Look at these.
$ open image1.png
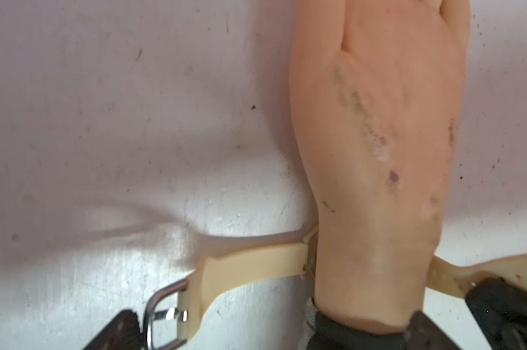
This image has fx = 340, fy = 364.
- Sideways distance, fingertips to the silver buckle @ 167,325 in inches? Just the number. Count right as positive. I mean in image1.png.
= -1.5
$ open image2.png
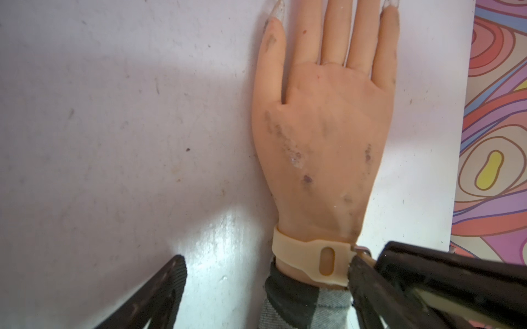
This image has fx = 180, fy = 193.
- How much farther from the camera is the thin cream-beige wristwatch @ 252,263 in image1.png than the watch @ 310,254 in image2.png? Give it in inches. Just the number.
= 1.2
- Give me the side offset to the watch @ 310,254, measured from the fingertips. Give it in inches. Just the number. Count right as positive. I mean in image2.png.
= +1.1
